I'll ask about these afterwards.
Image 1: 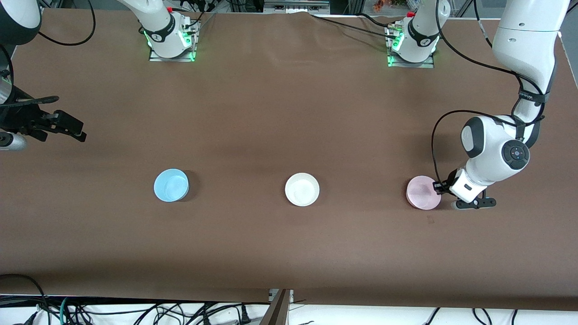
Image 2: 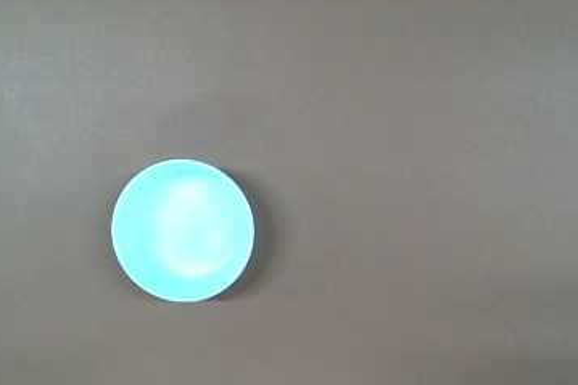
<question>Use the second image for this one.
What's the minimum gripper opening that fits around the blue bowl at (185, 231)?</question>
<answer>Looks like 4.9 inches.</answer>
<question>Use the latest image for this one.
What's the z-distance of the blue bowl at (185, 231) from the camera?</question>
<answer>21.8 inches from the camera.</answer>
